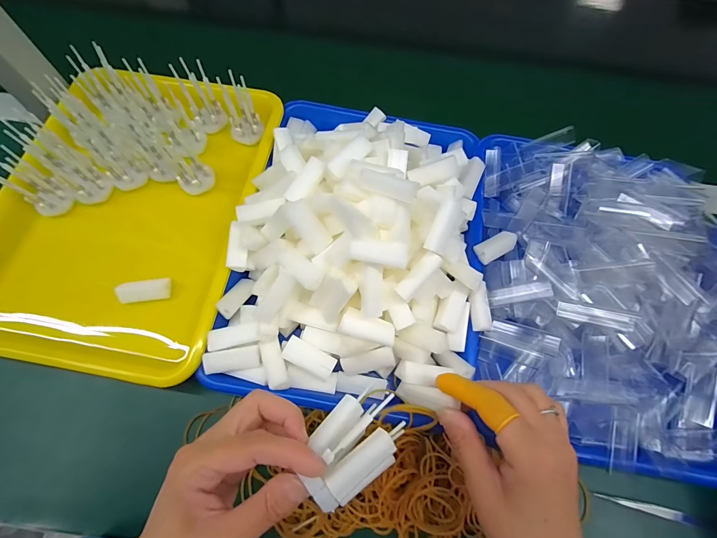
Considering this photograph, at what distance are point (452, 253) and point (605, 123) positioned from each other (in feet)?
5.222

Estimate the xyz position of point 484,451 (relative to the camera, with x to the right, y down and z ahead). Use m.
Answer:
(0.084, 0.122, 0.228)

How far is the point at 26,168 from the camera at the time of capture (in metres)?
0.343

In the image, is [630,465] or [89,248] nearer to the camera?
[630,465]

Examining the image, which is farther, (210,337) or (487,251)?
(487,251)

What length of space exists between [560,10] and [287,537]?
200.2 centimetres

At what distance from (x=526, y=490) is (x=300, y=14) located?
1.539 metres

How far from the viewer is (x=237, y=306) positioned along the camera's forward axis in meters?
0.312

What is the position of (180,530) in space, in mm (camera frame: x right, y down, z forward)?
(-97, 142, 185)

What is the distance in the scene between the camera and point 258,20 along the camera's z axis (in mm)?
1243

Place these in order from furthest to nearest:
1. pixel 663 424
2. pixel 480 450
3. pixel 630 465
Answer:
pixel 663 424 > pixel 630 465 > pixel 480 450

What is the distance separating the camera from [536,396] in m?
0.243

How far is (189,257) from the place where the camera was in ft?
1.644

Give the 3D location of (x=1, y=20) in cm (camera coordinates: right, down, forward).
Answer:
(-35.4, -24.6, 33.9)

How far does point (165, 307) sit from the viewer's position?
0.495m

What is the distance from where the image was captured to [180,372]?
287 millimetres

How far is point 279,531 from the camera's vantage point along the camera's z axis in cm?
26.9

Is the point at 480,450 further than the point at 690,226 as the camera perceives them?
No

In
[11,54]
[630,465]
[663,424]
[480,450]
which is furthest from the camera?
[11,54]

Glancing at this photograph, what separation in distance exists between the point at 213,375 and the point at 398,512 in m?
0.190

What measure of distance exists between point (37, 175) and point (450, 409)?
446 mm

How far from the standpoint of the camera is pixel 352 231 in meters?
0.261
